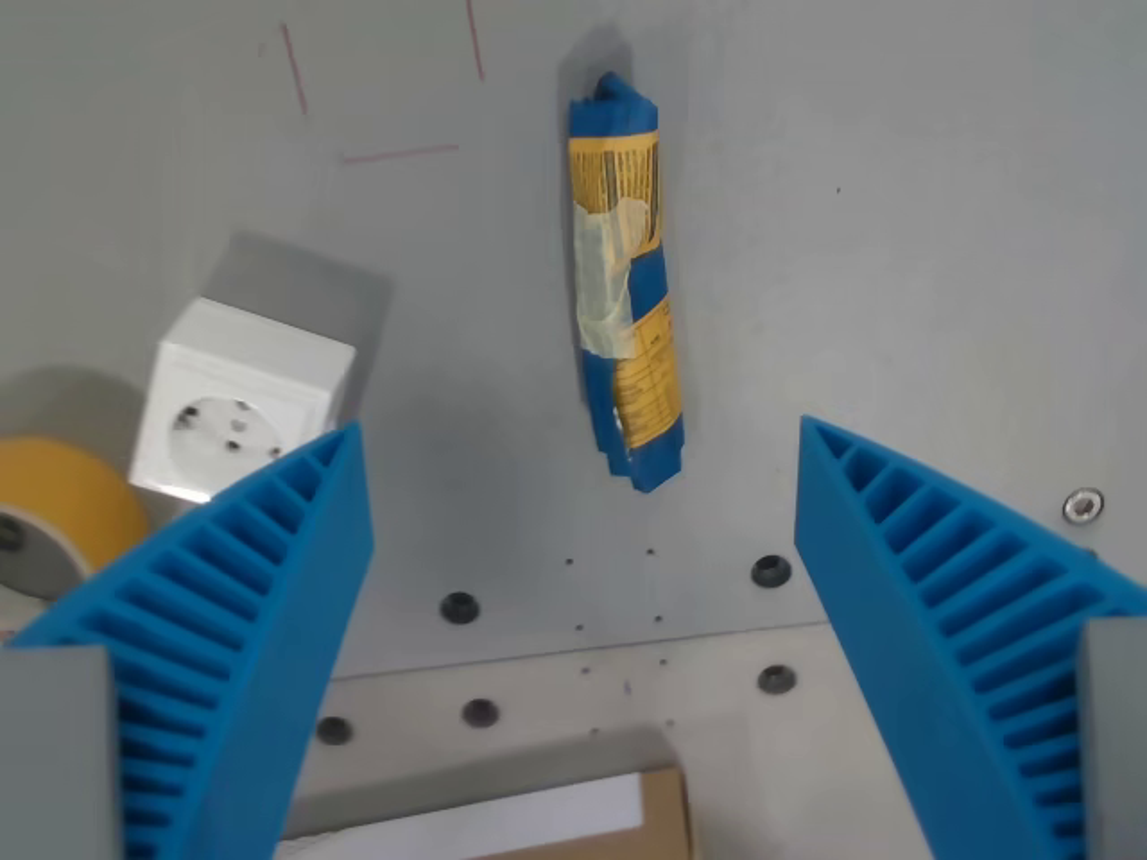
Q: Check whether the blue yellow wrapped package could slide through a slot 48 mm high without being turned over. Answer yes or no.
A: Yes.
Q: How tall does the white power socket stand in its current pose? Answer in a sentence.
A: It stands 50 mm high.
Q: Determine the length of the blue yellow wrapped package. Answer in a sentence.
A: I'd put the blue yellow wrapped package at 155 mm.
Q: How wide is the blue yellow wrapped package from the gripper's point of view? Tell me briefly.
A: Close to 33 mm.
